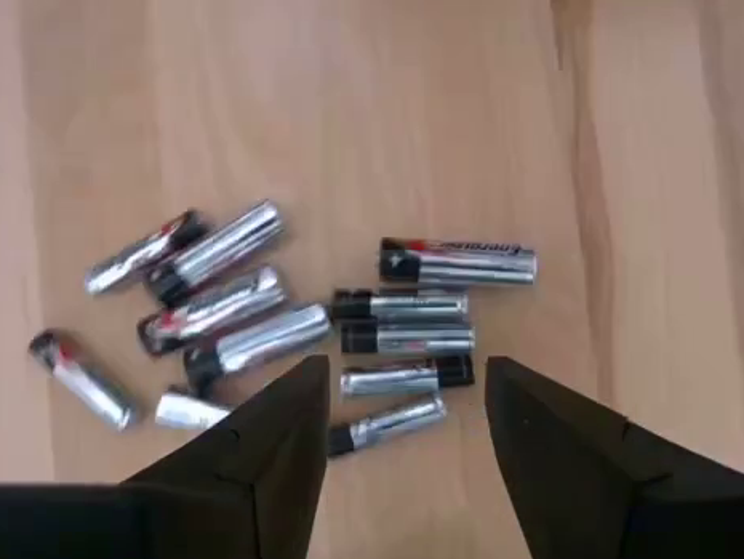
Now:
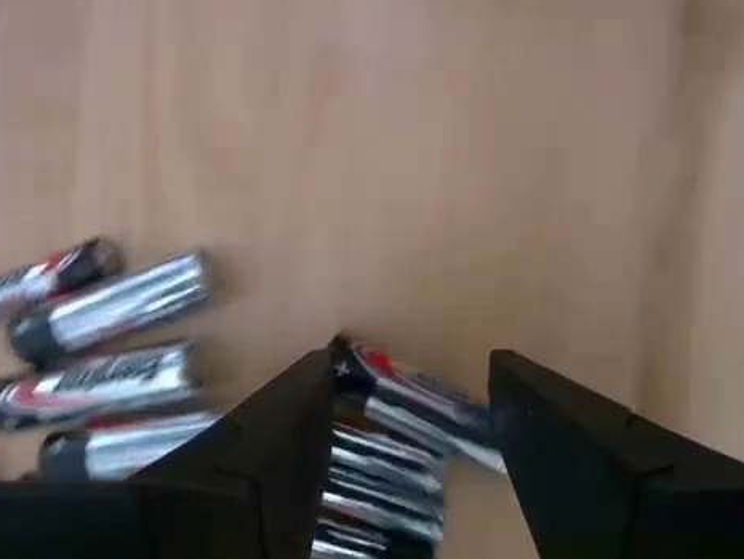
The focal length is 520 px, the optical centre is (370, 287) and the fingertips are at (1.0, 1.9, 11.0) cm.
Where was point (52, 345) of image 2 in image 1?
[180, 283]
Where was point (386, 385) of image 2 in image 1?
[427, 259]
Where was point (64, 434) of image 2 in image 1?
[197, 347]
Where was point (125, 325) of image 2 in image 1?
[229, 260]
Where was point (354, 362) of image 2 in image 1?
[402, 252]
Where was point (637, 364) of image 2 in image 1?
[580, 235]
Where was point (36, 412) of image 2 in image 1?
[176, 332]
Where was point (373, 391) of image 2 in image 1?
[418, 264]
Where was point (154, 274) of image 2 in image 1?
[242, 221]
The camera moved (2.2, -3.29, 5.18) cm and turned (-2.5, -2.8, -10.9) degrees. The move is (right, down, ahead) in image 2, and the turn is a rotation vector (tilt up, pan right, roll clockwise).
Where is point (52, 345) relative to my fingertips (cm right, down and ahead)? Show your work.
In image 1: (180, 283)
Lens distortion: small
Without the rotation = (180, 283) rotated by (2.5, 2.8, 10.9) degrees = (214, 228)
Parallax in x = 214 - 52 = 162 px
Pixels from centre = 214 - 370 = -156 px
Depth = (focal length * move right - pixels from centre * move ahead) / parallax = (520 * 2.2 - (-156) * 5.18) / 162 = (1144 - (-808.08)) / 162 = 1952.08 / 162 = 12.0 cm
Right of the camera = (x - centre x) * depth / focal length = (52 - 370) * 12.0 / 520 = -7.3 cm
Down from the camera = (y - centre y) * depth / focal length = (345 - 287) * 12.0 / 520 = 1.3 cm
Offset = (right, down, depth) - fingertips = (-7.3, 1.3, 12.0) - (1.0, 1.9, 11.0) = (-8.3, -0.6, 1.0) cm
Between the fingers? no
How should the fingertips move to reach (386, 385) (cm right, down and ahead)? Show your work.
In image 1: (427, 259)
Lens distortion: small
Without the rotation = (427, 259) rotated by (2.5, 2.8, 10.9) degrees = (459, 250)
Parallax in y = 250 - 385 = -135 px
Pixels from centre = 250 - 287 = -37 px
Depth = (focal length * move down - pixels from centre * move ahead) / parallax = (520 * (-3.29) - (-37) * 5.18) / (-135) = (-1710.8 - (-191.66)) / (-135) = -1519.14 / (-135) = 11.3 cm
Right of the camera = (x - centre x) * depth / focal length = (386 - 370) * 11.3 / 520 = 0.3 cm
Down from the camera = (y - centre y) * depth / focal length = (385 - 287) * 11.3 / 520 = 2.1 cm
Offset = (right, down, depth) - fingertips = (0.3, 2.1, 11.3) - (1.0, 1.9, 11.0) = (-0.7, 0.2, 0.3) cm
Between the fingers? yes
